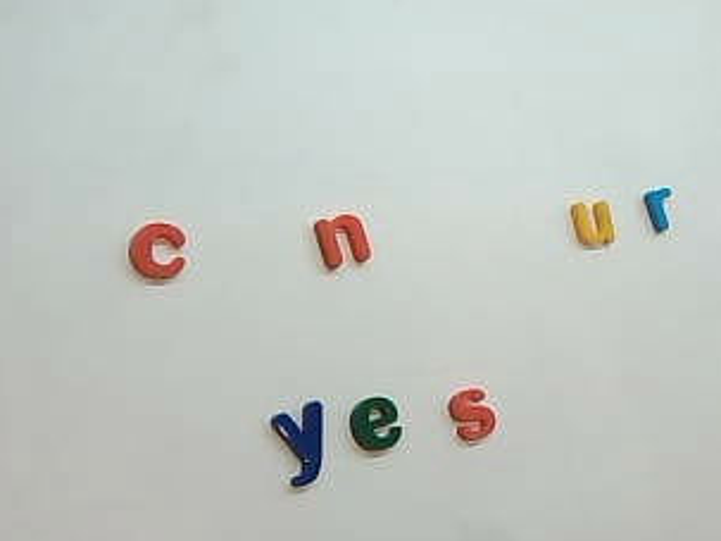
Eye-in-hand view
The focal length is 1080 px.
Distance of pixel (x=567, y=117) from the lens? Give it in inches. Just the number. 23.0
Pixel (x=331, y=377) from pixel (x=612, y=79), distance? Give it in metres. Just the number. 0.250
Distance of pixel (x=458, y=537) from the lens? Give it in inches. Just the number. 19.6
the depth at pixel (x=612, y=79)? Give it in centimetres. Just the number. 60.6
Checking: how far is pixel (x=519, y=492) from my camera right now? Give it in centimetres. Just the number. 51.6
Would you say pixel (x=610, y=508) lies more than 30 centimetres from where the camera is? yes
